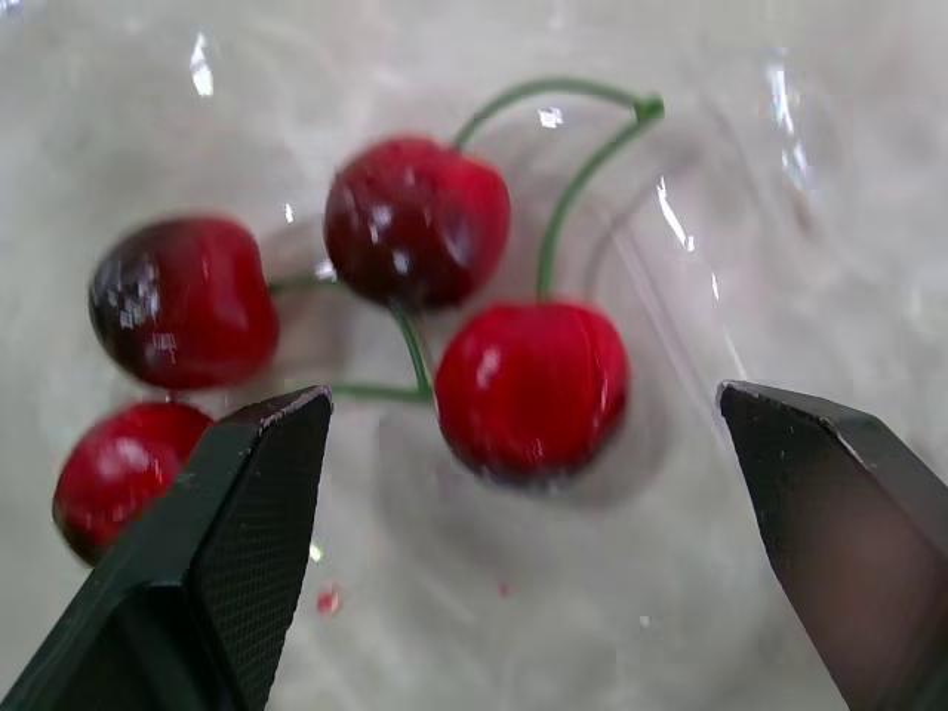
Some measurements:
green stem position in the image	(557, 221)
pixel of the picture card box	No picture card box in view
cherries (x, y)	(416, 221)
